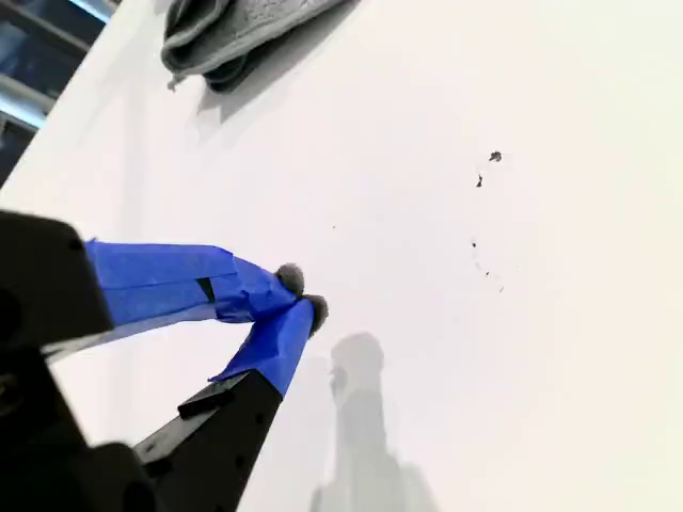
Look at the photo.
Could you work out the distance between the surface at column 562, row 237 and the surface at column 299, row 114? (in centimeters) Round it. 13 cm
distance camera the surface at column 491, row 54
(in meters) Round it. 0.15 m
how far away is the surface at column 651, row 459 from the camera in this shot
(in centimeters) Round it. 10 cm
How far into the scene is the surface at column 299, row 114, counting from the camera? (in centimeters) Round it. 21 cm
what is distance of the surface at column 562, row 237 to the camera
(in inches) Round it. 5 in
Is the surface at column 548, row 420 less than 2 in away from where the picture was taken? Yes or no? no
